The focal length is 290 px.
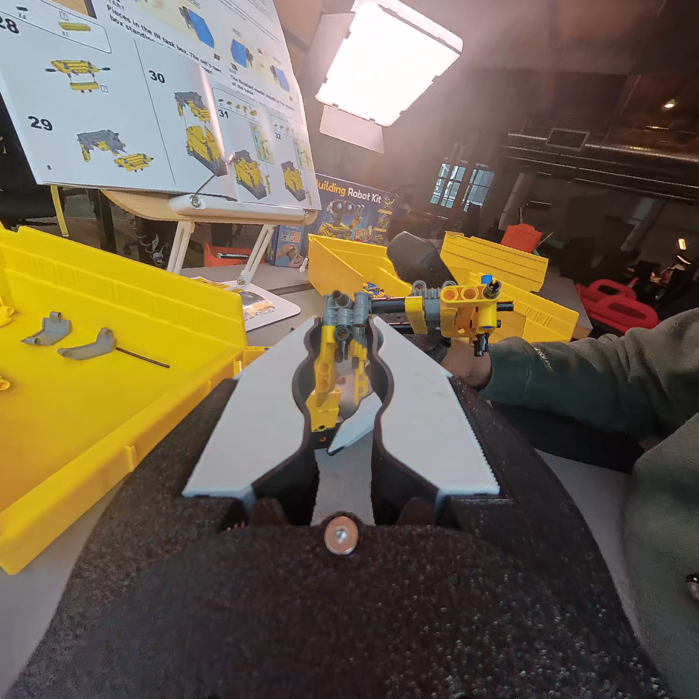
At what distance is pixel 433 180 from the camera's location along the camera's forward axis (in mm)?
4477

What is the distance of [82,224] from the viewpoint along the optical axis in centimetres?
257.8

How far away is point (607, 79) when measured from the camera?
11.448 ft

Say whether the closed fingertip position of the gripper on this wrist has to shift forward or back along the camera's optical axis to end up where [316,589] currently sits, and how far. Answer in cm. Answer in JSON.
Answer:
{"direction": "back", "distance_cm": 10.7}

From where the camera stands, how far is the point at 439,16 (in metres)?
3.274

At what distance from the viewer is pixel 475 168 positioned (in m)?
4.446

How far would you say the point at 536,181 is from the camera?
4.431 meters

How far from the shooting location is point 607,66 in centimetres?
291.4

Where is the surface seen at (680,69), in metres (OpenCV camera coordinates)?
(2.961, -2.499, 2.620)

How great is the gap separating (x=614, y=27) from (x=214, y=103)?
4599mm

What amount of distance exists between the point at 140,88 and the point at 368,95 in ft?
1.892

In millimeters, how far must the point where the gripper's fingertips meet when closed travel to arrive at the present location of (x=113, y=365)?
287

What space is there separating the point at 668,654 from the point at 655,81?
5.643 meters

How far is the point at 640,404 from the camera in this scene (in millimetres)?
344

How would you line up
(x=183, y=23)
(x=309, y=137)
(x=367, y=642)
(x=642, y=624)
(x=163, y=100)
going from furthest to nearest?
(x=309, y=137) > (x=183, y=23) > (x=163, y=100) > (x=642, y=624) > (x=367, y=642)

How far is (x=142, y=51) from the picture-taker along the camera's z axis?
26.4cm

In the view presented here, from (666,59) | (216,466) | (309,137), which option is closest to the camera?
(216,466)

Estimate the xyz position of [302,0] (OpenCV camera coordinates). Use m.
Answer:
(-0.391, -2.920, 2.451)

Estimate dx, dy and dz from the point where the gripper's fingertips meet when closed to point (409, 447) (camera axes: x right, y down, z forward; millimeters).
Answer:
(15, 39, -80)

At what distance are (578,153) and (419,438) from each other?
19.603 ft

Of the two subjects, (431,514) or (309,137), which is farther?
(309,137)

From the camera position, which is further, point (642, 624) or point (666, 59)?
point (666, 59)

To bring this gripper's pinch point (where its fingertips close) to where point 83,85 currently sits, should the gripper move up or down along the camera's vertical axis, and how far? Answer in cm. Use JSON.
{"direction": "up", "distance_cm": 19.9}

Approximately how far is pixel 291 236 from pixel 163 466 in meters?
0.722

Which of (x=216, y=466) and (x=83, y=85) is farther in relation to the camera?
(x=83, y=85)

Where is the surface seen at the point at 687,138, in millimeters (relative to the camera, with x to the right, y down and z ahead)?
(4453, -2779, 3863)

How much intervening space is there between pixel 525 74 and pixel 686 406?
532.5 cm
